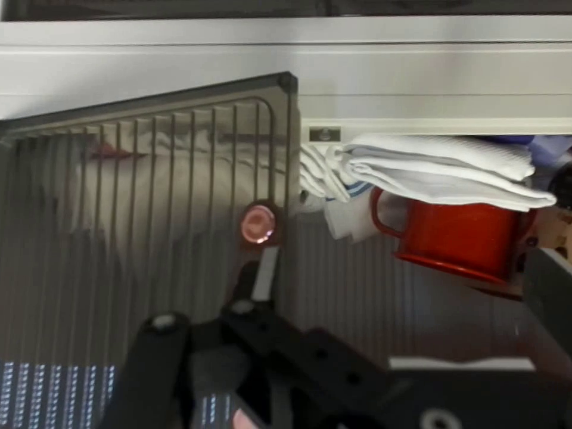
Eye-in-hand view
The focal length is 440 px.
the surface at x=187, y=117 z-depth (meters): 0.23
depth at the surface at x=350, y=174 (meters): 0.29
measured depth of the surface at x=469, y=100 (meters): 0.24
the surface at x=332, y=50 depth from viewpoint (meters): 0.25
